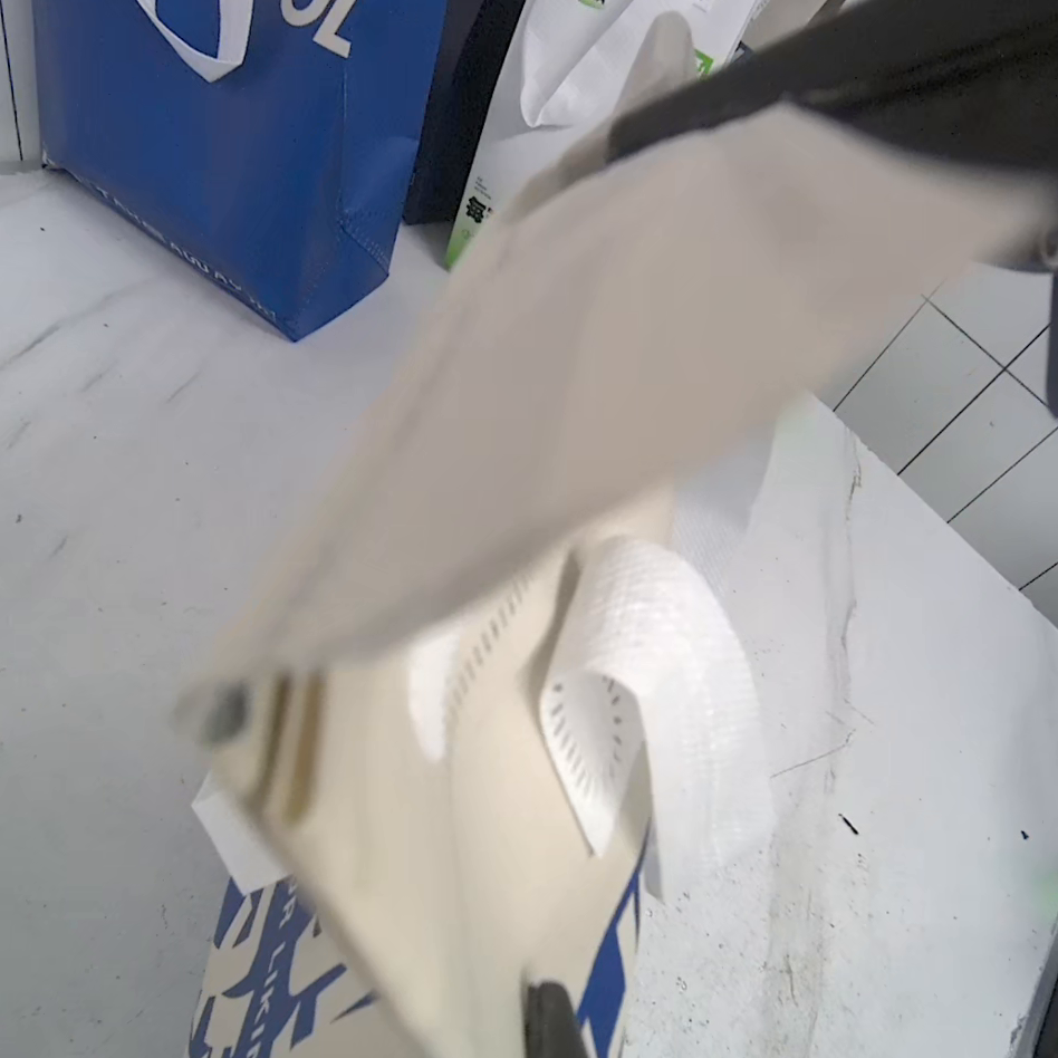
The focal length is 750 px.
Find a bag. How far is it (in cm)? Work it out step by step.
Pixel: (248, 150)
Endpoints: (42, 128), (419, 128)
Size in the image = 419 - 42 = 377 px
Real size ≈ 21.6 cm
Depth = focal length * real size / size in the image = 750 * 21.6 / 377 = 43.0 cm
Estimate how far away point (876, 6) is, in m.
0.082
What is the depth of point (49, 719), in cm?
26.9
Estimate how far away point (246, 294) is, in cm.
41.2
